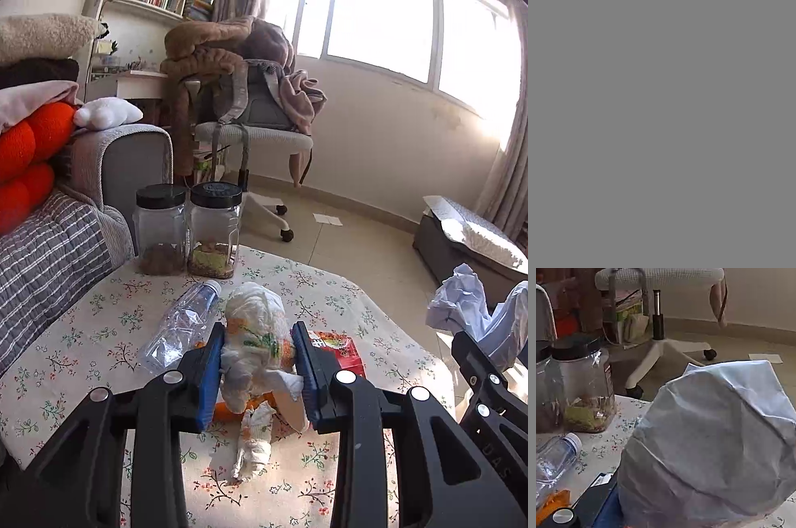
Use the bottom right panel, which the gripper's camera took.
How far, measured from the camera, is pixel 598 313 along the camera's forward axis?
1.207 m

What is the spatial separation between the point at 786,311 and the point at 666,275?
0.999 meters

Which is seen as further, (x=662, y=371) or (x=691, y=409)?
(x=662, y=371)

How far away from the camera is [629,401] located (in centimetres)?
61.0

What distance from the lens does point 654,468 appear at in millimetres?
84

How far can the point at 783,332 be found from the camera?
163.2 centimetres

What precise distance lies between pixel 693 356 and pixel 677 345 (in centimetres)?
16.6

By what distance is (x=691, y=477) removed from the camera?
0.082 metres

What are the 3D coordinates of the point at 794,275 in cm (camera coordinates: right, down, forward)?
(73.2, -73.1, 146.0)

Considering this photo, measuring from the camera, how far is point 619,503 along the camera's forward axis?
0.318 ft

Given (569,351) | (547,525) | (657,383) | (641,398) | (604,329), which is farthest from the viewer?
(604,329)

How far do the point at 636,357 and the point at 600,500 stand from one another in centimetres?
118.2

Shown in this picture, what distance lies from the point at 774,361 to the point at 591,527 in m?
1.465

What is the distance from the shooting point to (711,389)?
87 millimetres

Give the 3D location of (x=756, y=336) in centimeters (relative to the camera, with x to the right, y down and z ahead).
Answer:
(56.5, -39.3, 171.6)

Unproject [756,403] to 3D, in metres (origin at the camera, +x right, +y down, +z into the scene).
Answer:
(0.027, 0.002, 0.085)

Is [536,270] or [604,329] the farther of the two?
[604,329]

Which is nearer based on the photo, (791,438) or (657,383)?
(791,438)

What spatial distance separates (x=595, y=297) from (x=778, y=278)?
3.525ft

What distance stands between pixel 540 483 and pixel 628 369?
38.61 inches

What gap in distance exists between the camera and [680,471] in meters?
0.083

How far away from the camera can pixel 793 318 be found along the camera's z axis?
5.214 feet

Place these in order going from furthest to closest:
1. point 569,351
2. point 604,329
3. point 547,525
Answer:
point 604,329 → point 569,351 → point 547,525
